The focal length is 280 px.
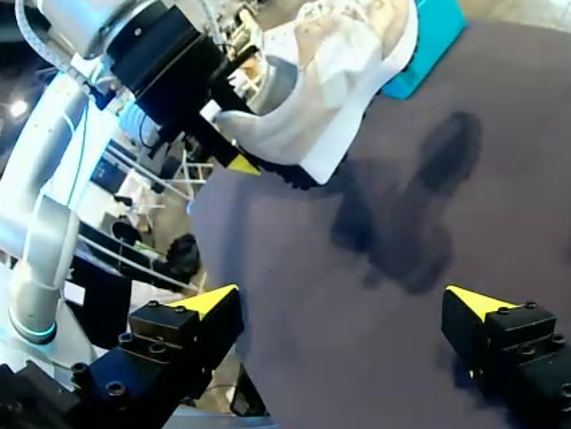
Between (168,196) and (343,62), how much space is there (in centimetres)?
440.1

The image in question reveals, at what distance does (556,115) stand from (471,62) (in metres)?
0.24

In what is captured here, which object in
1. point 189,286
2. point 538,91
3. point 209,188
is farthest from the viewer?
point 189,286

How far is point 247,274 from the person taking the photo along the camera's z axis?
64.3 cm

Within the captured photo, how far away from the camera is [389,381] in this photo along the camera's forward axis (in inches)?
12.80

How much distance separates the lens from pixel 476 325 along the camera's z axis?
0.07 metres

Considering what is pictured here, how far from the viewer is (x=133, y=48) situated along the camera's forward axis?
16.0 cm

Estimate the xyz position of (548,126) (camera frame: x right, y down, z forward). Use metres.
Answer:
(0.398, -0.130, 0.275)

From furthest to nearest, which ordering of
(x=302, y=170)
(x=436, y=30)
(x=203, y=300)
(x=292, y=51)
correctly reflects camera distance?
1. (x=436, y=30)
2. (x=302, y=170)
3. (x=292, y=51)
4. (x=203, y=300)

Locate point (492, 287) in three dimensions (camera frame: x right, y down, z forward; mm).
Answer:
(255, 101, 279)

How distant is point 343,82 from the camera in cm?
23.6

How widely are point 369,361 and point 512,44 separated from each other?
668 millimetres

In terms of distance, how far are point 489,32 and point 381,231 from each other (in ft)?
1.75

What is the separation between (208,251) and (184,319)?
76.7cm

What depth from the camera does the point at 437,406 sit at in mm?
261

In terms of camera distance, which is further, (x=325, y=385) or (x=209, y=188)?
(x=209, y=188)

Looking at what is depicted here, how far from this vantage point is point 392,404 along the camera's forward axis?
30.6 cm

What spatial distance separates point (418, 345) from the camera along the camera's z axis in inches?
12.60

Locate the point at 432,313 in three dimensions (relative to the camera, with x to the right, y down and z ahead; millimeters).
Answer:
(190, 138, 326)

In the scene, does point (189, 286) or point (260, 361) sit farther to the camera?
point (189, 286)

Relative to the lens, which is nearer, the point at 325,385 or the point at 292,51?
the point at 292,51

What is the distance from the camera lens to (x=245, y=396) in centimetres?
103.5

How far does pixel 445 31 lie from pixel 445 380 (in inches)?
26.82
